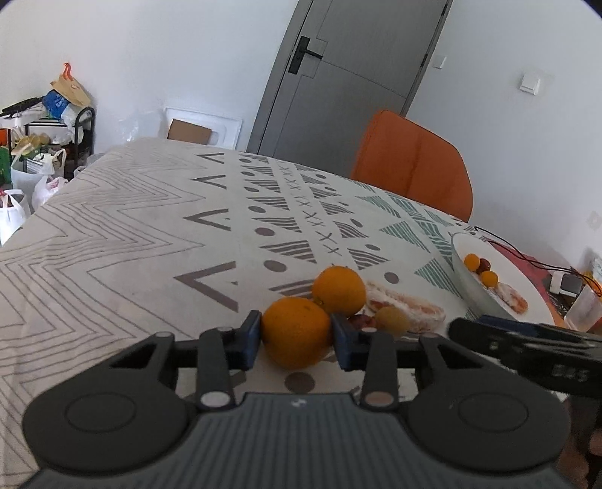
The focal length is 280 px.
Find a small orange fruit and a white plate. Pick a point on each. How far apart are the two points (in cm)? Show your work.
Small orange fruit: pixel (295, 326), depth ≈ 12.8 cm
White plate: pixel (479, 298), depth ≈ 25.4 cm
Gap across the image ≈ 19.8 cm
Depth gap = 25.4 - 12.8 = 12.6 cm
Total distance = sqrt(gap across the image^2 + depth gap^2) = sqrt(19.8^2 + 12.6^2) = 23.5 cm
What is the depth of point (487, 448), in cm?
3.6
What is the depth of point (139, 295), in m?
0.153
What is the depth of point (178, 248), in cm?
19.9
